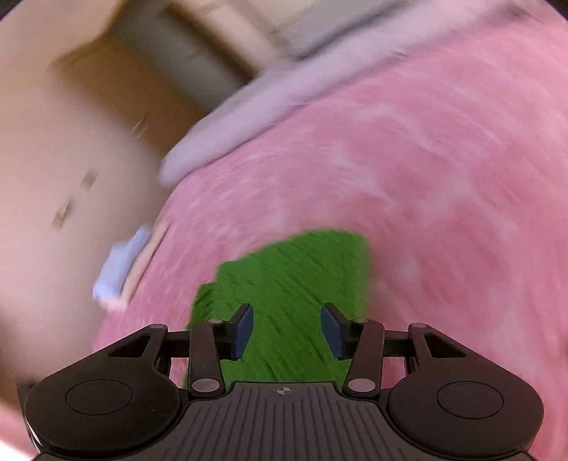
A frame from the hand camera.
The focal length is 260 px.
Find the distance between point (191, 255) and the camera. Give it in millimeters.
606

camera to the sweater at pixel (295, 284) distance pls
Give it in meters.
0.273

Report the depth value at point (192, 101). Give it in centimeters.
184.0

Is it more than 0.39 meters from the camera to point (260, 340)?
no

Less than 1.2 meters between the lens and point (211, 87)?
no

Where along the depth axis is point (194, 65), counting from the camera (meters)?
2.158

